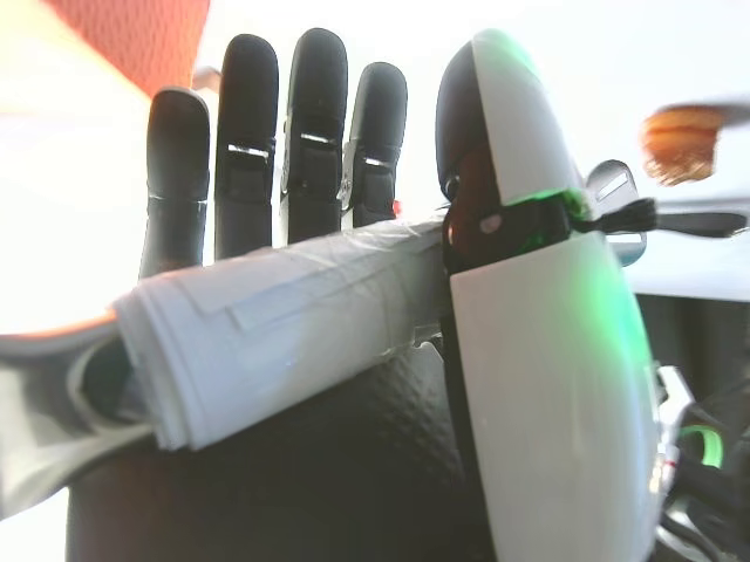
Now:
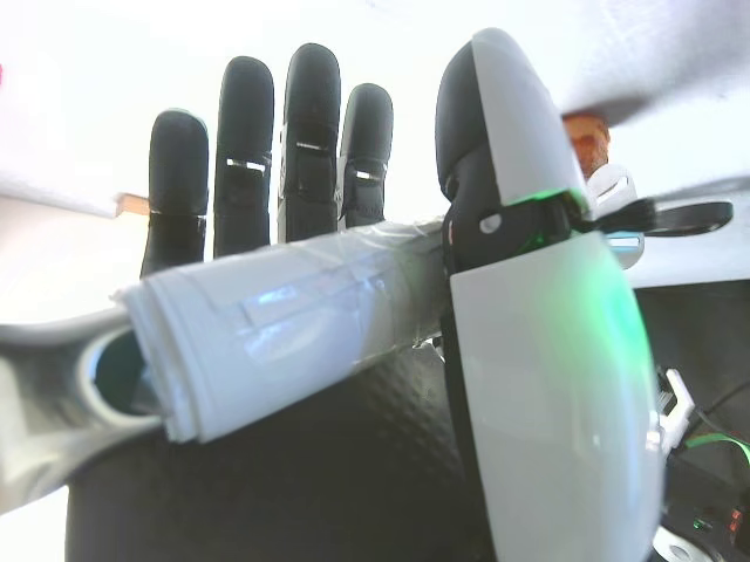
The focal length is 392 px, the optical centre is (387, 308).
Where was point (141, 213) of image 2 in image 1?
hidden
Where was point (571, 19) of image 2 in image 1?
out of view
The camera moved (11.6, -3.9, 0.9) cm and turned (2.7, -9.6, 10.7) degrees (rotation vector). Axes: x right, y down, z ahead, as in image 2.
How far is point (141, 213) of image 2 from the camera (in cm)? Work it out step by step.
Same point in image 1: hidden, so can't triangulate
Depth by eye ≈ 31.7 cm
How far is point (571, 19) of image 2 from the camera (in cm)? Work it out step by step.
Same point in image 1: out of view, so can't triangulate
Depth by eye ≈ 13.3 cm
